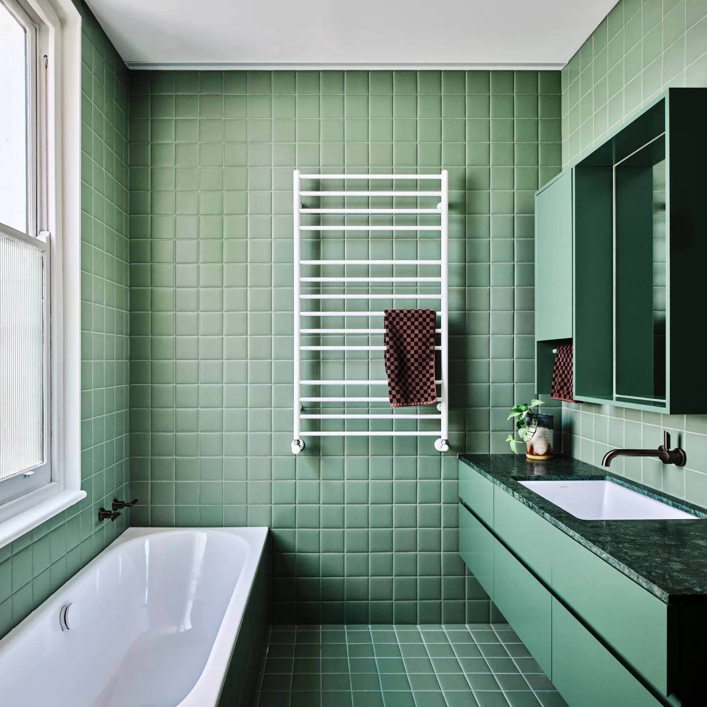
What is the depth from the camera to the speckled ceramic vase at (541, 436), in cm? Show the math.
Opposite edges: (539, 413), (539, 459)
True size across the view ≈ 19.8 cm
Size in pixels = 459 - 413 = 46 px
Focal length ≈ 560 px
Depth = focal length * true size / size in pixels = 560 * 19.8 / 46 = 241.0 cm
